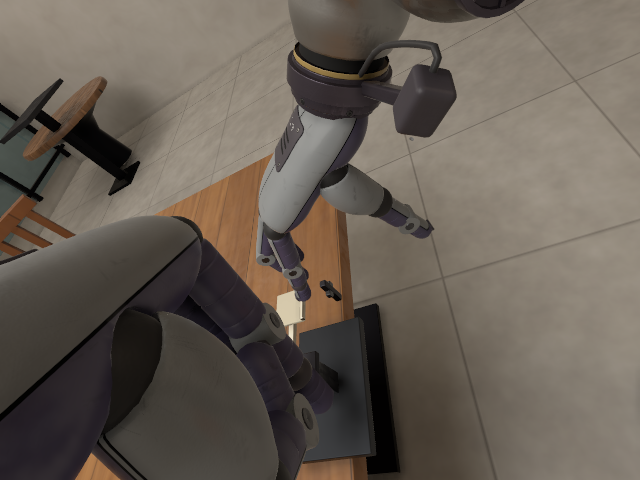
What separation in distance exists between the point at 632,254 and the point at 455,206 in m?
0.653

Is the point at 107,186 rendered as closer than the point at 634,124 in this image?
No

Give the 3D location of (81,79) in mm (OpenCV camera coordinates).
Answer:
(-2980, -2005, 4669)

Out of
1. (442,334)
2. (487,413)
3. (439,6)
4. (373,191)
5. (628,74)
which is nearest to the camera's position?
(439,6)

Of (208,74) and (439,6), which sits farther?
(208,74)

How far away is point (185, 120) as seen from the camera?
13.951 ft

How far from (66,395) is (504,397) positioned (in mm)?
1389

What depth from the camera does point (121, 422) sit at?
0.070 metres

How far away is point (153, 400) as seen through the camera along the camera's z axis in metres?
0.071

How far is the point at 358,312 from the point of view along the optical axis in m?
1.621

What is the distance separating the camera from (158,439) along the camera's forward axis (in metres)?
0.071

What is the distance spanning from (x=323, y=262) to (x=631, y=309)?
1017 mm

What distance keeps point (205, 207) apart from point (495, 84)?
166.7 cm

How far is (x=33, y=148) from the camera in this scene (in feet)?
12.556

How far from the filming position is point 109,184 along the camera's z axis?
14.532 feet

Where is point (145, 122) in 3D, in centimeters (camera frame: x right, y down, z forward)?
(-236.3, -159.1, 505.9)

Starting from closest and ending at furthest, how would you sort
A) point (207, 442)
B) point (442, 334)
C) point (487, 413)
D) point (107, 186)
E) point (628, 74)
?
point (207, 442) < point (487, 413) < point (442, 334) < point (628, 74) < point (107, 186)

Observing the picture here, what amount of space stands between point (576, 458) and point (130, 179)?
14.092 ft

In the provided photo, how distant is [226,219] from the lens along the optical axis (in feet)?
3.717

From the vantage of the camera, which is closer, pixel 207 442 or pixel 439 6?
pixel 207 442

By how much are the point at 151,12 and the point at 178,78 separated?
29.75 inches

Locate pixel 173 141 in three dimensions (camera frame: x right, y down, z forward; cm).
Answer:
(-160.1, -107.7, 408.4)

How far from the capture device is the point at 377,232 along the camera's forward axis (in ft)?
6.074
